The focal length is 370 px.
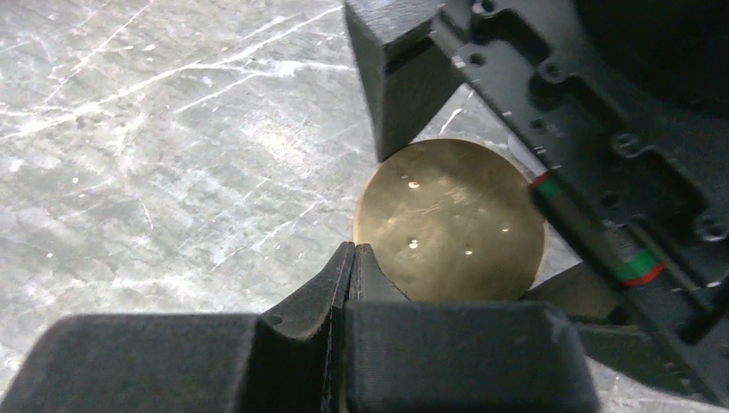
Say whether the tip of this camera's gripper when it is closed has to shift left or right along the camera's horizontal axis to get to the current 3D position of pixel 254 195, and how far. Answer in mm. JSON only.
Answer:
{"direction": "left", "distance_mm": 65}

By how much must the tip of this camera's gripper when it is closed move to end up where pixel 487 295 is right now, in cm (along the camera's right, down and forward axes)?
(5.2, 1.8, 0.0)

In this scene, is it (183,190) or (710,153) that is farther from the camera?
(183,190)

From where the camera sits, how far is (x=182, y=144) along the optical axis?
0.762 feet

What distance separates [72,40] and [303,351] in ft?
1.010

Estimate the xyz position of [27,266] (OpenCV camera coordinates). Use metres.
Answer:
(-0.184, 0.033, 0.197)

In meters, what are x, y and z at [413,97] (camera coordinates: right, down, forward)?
(0.016, -0.039, 0.137)

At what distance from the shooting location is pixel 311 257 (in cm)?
21.8

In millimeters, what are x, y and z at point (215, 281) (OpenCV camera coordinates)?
(-87, 43, 207)

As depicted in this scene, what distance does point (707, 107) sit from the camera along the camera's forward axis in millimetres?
68

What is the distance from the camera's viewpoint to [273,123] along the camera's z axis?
0.246 metres

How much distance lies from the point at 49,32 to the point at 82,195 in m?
0.126

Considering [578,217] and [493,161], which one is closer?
[578,217]

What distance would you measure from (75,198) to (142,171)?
38 mm

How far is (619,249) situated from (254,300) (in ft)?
0.589

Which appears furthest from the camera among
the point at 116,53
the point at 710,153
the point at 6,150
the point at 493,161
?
the point at 116,53

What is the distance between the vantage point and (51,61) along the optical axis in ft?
0.789

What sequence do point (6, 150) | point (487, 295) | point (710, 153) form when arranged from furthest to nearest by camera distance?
1. point (6, 150)
2. point (487, 295)
3. point (710, 153)

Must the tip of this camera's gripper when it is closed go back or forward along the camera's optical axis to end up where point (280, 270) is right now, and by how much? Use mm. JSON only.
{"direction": "forward", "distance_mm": 64}

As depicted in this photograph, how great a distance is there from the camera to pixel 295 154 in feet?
0.787

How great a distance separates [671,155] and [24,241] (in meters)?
0.280

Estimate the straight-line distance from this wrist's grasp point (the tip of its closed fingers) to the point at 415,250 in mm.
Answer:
25

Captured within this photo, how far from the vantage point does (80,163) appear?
0.220m

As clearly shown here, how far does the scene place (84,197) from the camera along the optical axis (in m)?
0.213

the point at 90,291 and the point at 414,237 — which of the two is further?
the point at 90,291

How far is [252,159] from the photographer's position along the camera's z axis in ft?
0.770

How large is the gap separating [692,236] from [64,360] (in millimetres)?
95
